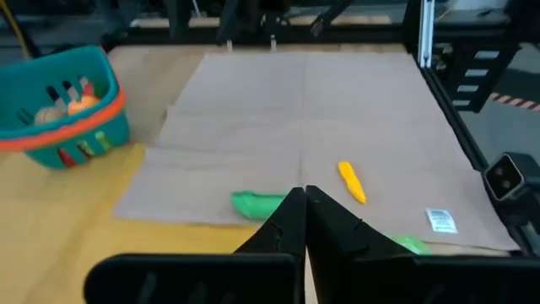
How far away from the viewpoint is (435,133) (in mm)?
413

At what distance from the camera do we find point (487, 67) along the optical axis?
62.5cm

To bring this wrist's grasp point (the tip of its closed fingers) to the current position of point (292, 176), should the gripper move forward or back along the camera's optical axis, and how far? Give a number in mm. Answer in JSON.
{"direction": "forward", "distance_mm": 256}

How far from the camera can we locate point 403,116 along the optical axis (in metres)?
0.443

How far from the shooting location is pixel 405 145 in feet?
1.304

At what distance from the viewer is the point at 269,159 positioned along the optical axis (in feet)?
1.281

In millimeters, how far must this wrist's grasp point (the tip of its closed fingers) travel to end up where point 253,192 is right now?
212

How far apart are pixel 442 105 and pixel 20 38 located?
318.0 cm

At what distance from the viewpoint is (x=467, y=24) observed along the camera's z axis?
24.34 inches

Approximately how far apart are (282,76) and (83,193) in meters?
0.391

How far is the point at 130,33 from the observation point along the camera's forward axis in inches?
27.91

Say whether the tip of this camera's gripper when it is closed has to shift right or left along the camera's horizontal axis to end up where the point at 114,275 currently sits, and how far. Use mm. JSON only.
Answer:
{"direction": "left", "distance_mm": 31}

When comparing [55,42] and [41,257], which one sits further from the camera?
[55,42]

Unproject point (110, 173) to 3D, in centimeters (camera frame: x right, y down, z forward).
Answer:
(-23.0, 2.7, 38.6)

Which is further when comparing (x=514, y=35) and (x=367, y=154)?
(x=514, y=35)

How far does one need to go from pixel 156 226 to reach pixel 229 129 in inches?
7.32

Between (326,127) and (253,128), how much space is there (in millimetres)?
117

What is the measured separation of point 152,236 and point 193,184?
0.081 metres

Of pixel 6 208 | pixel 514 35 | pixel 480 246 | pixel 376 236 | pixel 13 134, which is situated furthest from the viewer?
pixel 514 35

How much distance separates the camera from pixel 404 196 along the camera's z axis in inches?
13.23

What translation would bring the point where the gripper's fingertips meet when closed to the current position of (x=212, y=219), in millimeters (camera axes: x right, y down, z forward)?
(-82, 58, 216)

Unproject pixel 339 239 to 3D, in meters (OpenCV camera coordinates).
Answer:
(0.016, 0.020, 0.066)

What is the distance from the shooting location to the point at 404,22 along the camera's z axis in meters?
0.601

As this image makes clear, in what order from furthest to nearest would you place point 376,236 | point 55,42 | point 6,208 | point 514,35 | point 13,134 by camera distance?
point 55,42
point 514,35
point 6,208
point 13,134
point 376,236

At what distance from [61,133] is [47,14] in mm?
3898

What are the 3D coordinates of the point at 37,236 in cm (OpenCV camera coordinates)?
(-27.8, 9.7, 32.0)

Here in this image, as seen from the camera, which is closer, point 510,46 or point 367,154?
point 367,154
